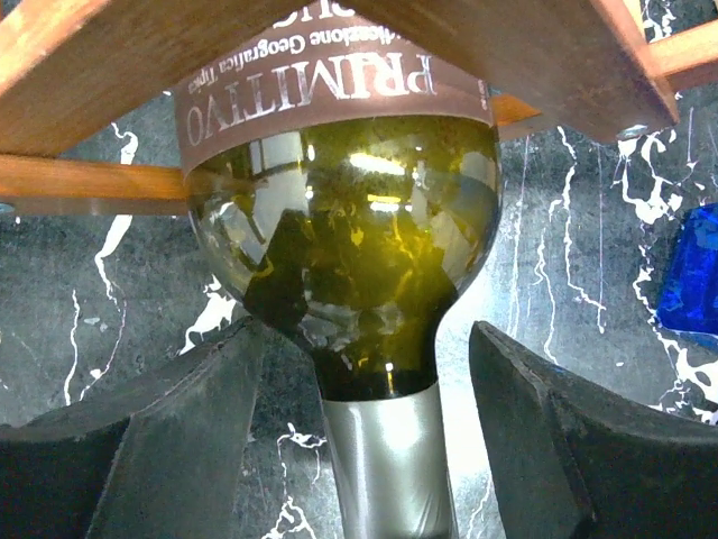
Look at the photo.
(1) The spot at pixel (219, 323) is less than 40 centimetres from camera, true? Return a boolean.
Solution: True
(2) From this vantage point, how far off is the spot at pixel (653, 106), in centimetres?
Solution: It's 10.6 centimetres away.
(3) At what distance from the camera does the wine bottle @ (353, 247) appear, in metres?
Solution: Close to 0.094 metres.
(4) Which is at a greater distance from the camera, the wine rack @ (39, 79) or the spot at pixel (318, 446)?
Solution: The spot at pixel (318, 446) is farther.
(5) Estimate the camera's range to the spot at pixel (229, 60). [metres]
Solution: Around 0.091 metres.
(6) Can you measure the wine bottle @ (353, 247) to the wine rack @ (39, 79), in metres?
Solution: Approximately 0.057 metres.
